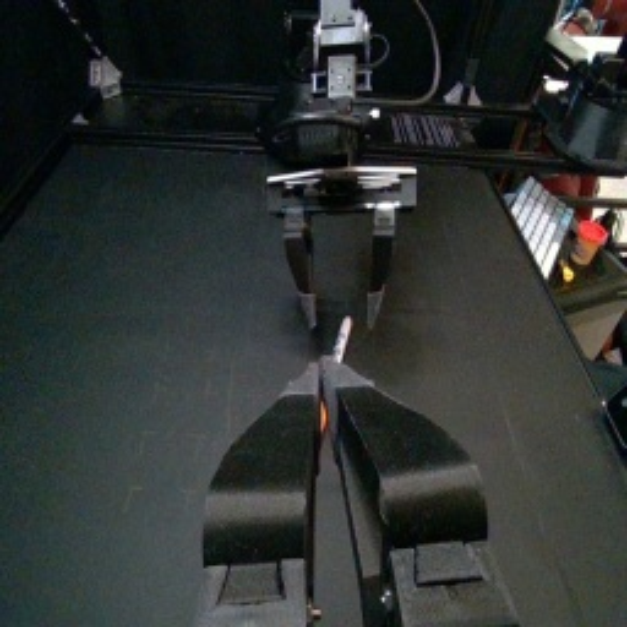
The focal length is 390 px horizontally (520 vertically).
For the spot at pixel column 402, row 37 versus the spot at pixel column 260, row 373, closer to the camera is the spot at pixel column 260, row 373.
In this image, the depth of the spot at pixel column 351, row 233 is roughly 56.6 centimetres.
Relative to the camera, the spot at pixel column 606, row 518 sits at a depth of 34.9 centimetres.
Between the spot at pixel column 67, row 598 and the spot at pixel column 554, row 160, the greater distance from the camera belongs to the spot at pixel column 554, row 160.
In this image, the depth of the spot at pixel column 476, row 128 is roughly 87.0 centimetres.
